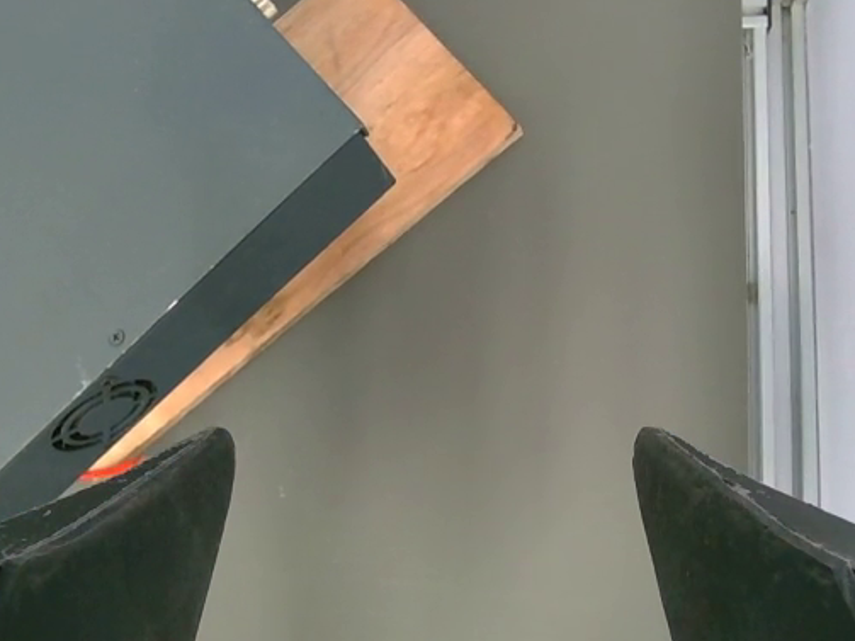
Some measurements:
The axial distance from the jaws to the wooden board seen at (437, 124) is 39.7 centimeters.
